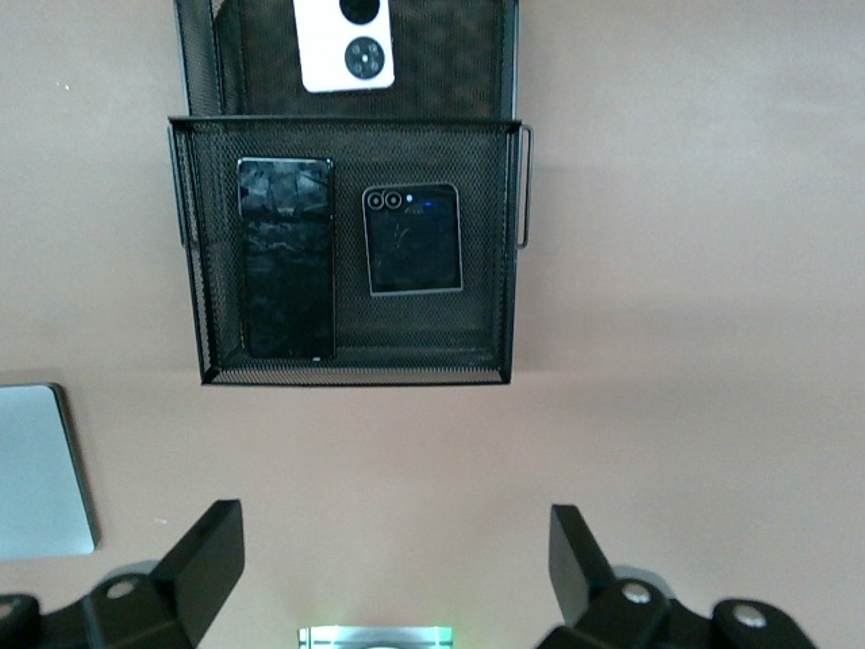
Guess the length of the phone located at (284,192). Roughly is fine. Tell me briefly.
around 15 cm
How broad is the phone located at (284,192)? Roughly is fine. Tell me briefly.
Probably around 7 cm.
